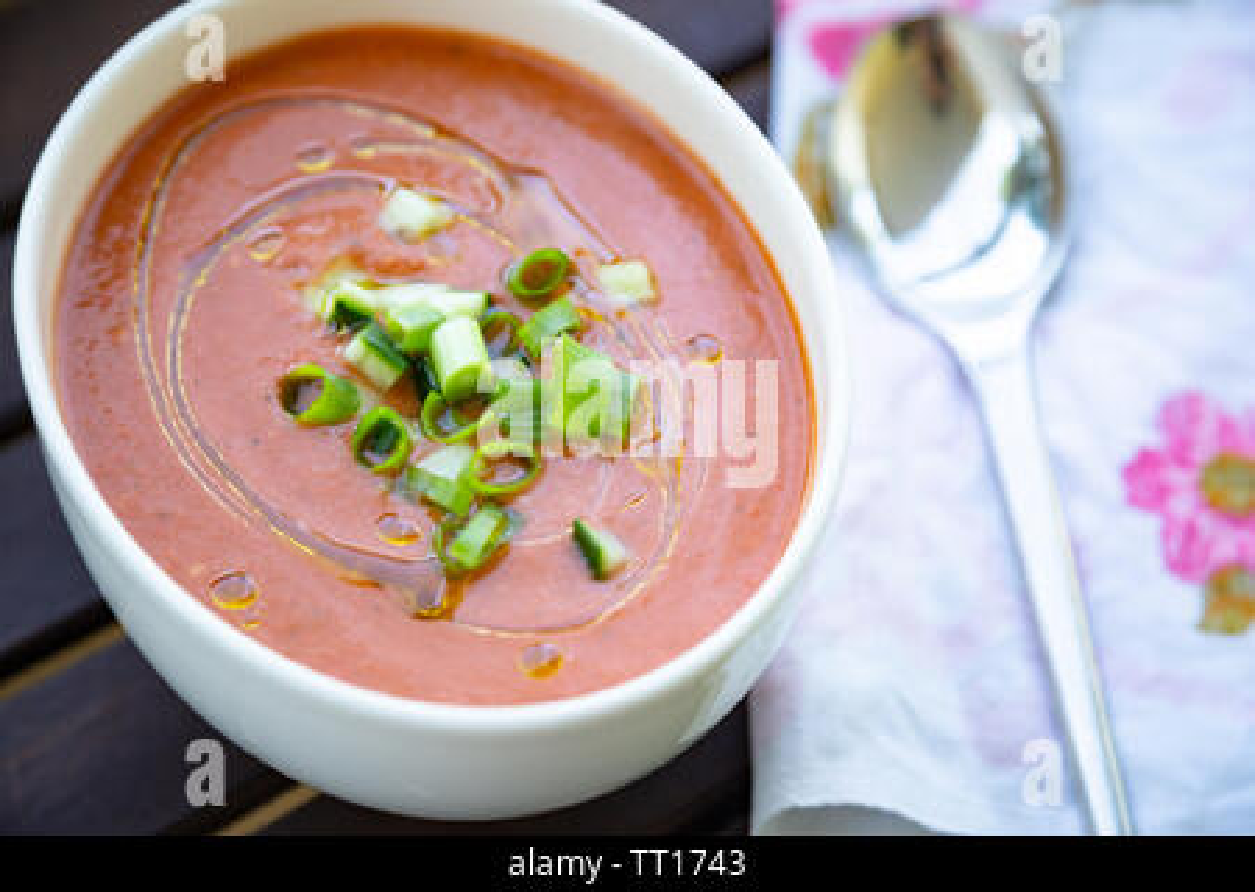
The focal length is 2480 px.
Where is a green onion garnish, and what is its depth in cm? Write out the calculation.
Position in the image: (461, 358)
Edge pixels: (455, 316), (467, 397)
Size in pixels = √((467 − 455)² + (397 − 316)²) = 82 px
Actual size ≈ 1.3 cm
Distance from the camera = focal length × actual size ÷ size in pixels = 2480 × 1.3 ÷ 82 = 39.3 cm
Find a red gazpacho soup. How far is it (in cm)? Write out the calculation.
Position in the image: (436, 369)
Edge pixels: (85, 213), (787, 531)
Size in pixels = √((787 − 85)² + (531 − 213)²) = 771 px
Actual size ≈ 11.9 cm
Distance from the camera = focal length × actual size ÷ size in pixels = 2480 × 11.9 ÷ 771 = 38.3 cm
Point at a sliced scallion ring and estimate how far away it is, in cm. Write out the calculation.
Position in the image: (316, 397)
Edge pixels: (280, 386), (358, 408)
Size in pixels = √((358 − 280)² + (408 − 386)²) = 81 px
Actual size ≈ 1.2 cm
Distance from the camera = focal length × actual size ÷ size in pixels = 2480 × 1.2 ÷ 81 = 36.7 cm
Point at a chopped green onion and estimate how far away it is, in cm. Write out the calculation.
Position in the image: (589, 394)
Edge pixels: (561, 335), (620, 444)
Size in pixels = √((620 − 561)² + (444 − 335)²) = 124 px
Actual size ≈ 1.9 cm
Distance from the camera = focal length × actual size ÷ size in pixels = 2480 × 1.9 ÷ 124 = 38.0 cm
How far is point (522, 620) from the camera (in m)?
0.364
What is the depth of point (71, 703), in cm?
39.6
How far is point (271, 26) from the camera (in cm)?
41.5
